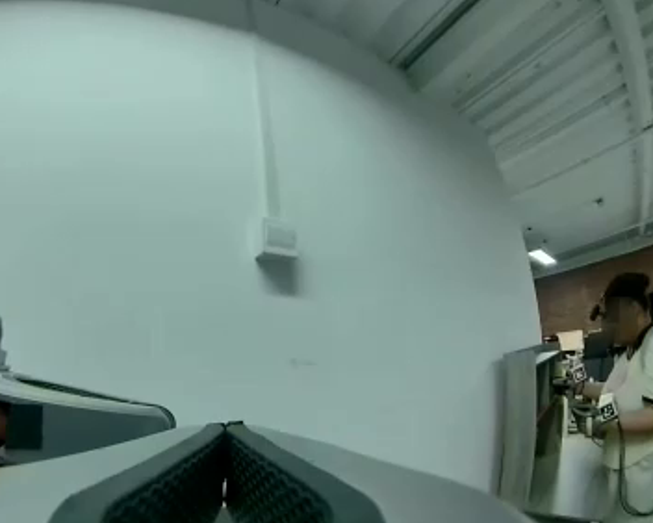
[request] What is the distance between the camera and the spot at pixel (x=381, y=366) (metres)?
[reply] 0.711 m
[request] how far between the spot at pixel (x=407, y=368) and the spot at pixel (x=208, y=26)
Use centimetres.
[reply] 121.4 cm
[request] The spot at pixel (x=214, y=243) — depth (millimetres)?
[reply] 525 mm
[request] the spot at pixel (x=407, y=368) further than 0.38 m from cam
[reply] yes
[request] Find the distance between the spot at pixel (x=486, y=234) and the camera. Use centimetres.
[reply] 136.6 cm
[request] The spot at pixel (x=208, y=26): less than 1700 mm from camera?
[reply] yes
